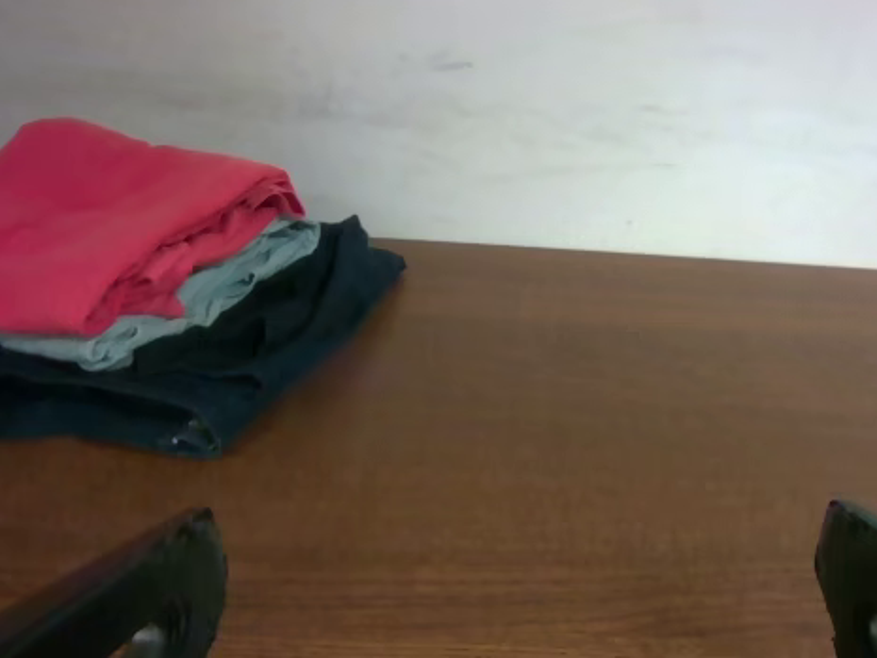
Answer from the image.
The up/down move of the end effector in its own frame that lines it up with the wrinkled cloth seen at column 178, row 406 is 117 mm down.
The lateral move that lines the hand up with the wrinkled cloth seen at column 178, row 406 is 191 mm to the left.
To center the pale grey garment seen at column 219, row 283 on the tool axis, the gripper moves 202 mm to the left and 82 mm down.
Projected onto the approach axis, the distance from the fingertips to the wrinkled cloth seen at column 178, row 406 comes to 208 mm.
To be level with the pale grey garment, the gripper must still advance 298 mm.
